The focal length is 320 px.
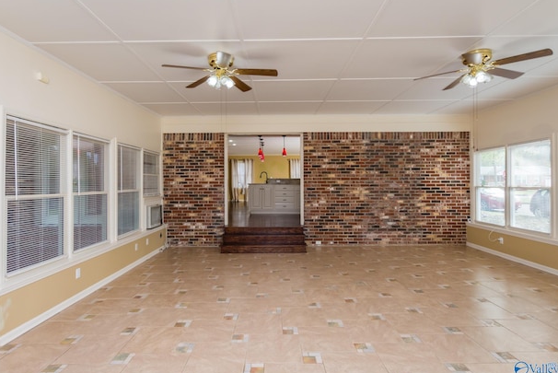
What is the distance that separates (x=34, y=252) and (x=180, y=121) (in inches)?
158

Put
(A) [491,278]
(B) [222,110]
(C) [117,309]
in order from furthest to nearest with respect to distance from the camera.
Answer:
(B) [222,110] > (A) [491,278] > (C) [117,309]

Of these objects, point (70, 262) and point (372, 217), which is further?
point (372, 217)

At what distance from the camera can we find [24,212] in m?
3.02

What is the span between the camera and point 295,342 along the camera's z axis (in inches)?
106

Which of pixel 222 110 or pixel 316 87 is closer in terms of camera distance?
pixel 316 87

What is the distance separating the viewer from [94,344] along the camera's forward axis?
2.66m

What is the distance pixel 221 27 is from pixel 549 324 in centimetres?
404

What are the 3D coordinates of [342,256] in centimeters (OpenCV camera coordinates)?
(113, 125, 576)

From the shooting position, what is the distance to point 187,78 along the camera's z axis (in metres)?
4.19

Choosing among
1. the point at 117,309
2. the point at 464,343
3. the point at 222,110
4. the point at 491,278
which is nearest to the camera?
the point at 464,343

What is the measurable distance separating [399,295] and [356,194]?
3.12 meters

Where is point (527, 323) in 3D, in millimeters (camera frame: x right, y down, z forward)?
(2326, 1285, 3039)

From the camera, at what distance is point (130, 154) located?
525 cm

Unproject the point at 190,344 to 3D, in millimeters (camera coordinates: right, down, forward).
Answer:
(-736, 1310, 2652)

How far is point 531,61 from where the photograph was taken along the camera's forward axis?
3.65 m

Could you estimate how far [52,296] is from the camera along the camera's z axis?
10.7 ft

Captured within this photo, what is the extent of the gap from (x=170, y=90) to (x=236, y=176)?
34.6ft

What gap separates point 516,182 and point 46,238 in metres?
6.86

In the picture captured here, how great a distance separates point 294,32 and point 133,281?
3.71 metres

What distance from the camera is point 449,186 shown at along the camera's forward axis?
6.73 meters

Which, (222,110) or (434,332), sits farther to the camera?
(222,110)

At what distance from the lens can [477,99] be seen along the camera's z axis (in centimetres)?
540
